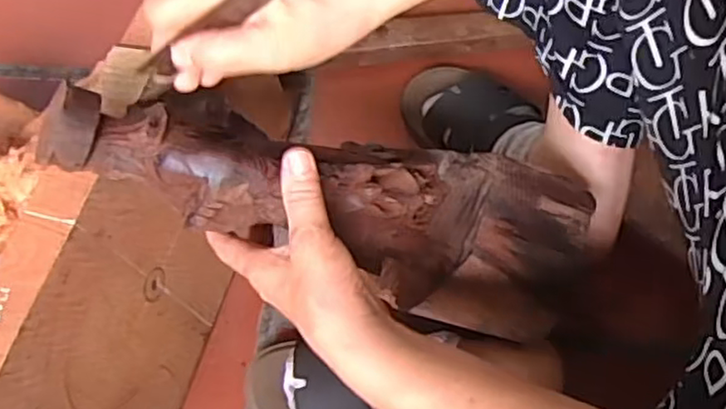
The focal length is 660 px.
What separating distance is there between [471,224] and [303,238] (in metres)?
0.127

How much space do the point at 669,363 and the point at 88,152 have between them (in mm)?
496

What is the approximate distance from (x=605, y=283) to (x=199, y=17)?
1.419 feet

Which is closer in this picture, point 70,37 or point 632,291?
point 632,291

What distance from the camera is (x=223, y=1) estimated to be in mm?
315

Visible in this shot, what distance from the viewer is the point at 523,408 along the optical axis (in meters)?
0.312

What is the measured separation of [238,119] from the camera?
0.464 m

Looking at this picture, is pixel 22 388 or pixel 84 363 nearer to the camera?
pixel 22 388

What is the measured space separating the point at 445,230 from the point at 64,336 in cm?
25.4

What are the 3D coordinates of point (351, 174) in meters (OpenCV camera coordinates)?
(-0.007, -0.020, 0.430)

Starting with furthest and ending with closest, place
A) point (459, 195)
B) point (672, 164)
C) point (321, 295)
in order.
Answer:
point (459, 195) → point (672, 164) → point (321, 295)

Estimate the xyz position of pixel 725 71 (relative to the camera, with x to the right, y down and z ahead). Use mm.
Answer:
(197, -72, 361)

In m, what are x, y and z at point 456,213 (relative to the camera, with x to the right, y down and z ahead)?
(0.064, 0.006, 0.452)

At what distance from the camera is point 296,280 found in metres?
0.370

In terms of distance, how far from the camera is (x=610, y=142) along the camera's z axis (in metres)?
0.485

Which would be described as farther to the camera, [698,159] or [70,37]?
[70,37]

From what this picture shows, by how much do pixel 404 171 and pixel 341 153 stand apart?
46mm

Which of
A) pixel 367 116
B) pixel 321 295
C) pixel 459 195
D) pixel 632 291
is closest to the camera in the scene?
pixel 321 295

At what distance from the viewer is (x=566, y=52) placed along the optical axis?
467 millimetres

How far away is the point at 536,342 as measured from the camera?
18.68 inches

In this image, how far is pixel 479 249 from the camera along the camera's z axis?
1.428 ft

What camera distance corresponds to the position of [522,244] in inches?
17.61

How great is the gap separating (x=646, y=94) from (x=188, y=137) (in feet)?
0.906
